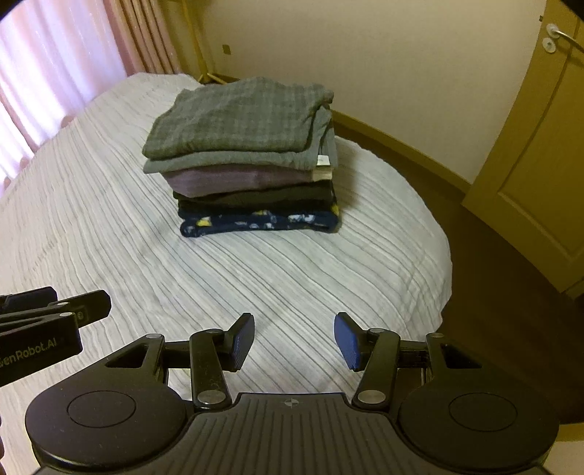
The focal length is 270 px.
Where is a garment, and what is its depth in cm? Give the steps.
Position in the image: (325, 221)
Opposite edges: (180, 229), (338, 217)
Apparent size = sqrt((338 - 180)^2 + (229 - 217)^2) = 158 px
Actual size ≈ 30.4 cm
Depth = focal length * actual size / apparent size = 270 * 30.4 / 158 = 51.9 cm
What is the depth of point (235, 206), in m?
0.483
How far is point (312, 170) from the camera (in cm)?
42.3
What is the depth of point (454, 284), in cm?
103.2
